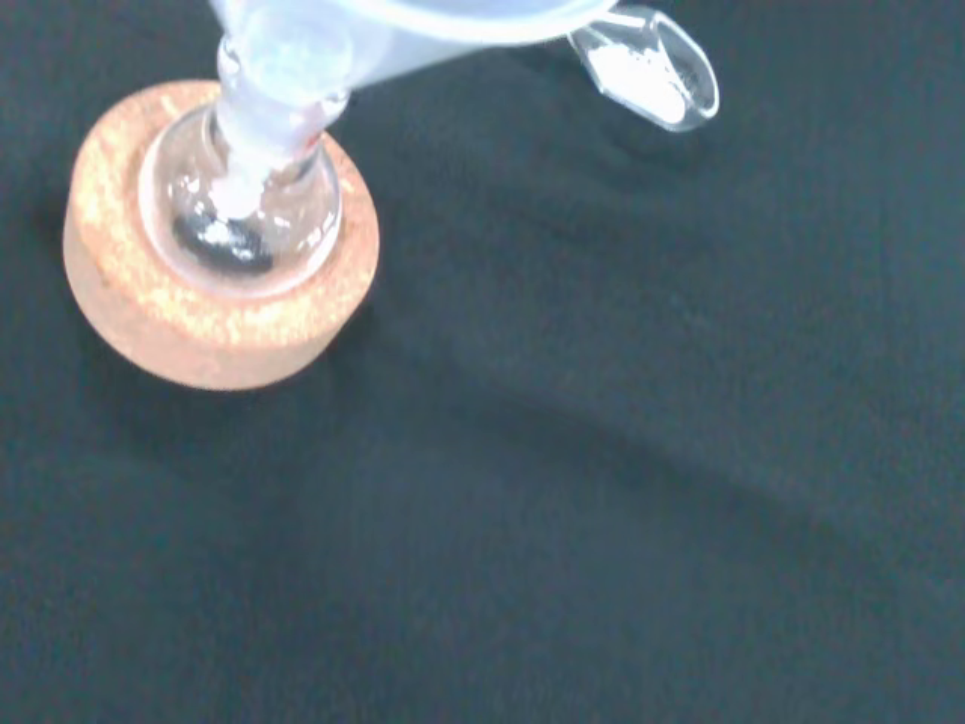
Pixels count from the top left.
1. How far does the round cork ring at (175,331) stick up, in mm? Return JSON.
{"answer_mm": 33}
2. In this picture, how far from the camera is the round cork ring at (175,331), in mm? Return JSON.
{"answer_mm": 221}
